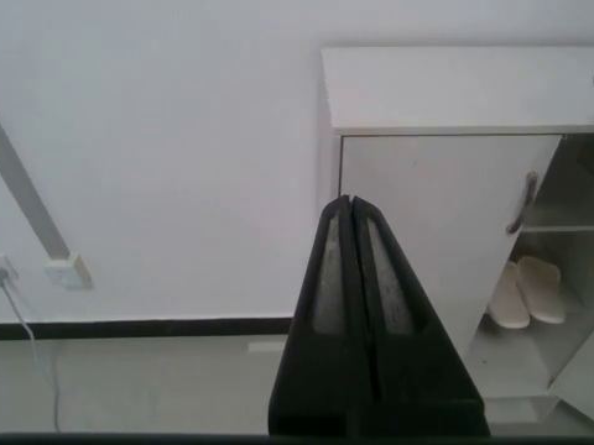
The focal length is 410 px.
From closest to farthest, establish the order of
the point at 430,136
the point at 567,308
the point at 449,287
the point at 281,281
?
the point at 430,136 → the point at 449,287 → the point at 567,308 → the point at 281,281

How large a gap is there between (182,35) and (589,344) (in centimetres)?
78.9

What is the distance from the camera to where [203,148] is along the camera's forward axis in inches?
26.70

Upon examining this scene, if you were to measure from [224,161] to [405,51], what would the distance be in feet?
1.093

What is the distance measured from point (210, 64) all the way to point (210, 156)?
15.2cm

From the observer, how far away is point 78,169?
704 millimetres

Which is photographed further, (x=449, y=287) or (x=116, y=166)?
(x=116, y=166)

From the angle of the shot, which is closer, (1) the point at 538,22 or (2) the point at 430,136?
(2) the point at 430,136

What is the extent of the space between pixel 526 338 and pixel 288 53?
0.750 meters

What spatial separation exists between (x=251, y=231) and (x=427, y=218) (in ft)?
1.403

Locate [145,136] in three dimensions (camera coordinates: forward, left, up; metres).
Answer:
(0.664, 0.243, 0.138)

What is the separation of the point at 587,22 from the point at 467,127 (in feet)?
1.223

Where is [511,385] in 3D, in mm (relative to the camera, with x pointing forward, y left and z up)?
(772, -422, -321)

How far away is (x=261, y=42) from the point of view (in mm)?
572

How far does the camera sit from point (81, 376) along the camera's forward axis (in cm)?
94.8

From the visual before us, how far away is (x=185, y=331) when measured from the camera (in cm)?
99.0

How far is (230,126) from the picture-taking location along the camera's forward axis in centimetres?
65.4

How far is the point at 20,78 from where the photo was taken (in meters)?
0.604

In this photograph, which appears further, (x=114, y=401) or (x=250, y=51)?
(x=114, y=401)

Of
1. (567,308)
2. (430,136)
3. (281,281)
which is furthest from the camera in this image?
(281,281)

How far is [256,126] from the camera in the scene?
0.653m

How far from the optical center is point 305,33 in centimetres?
56.5

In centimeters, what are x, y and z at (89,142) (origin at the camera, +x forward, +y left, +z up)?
(67.0, 33.4, 12.9)
